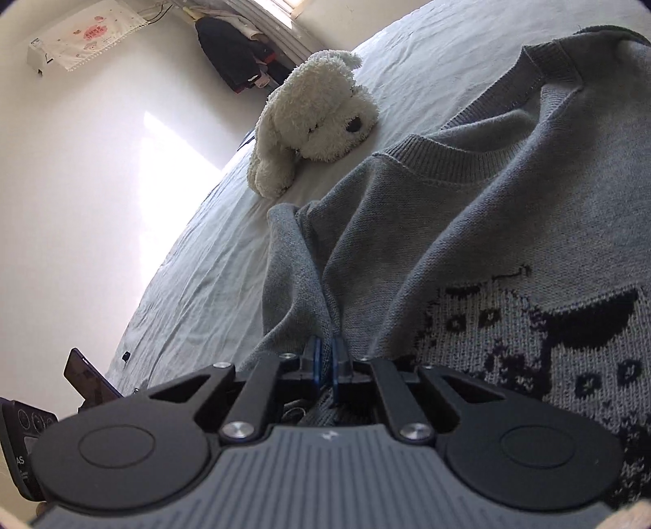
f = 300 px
### Camera distance of the surface at 137,497?
Roughly 32 millimetres.

### Estimate the distance from the camera to the surface at 263,41.
Roughly 1754 millimetres.

### How far off is the surface at 536,57 from the surface at 172,276?
Roughly 819 millimetres.

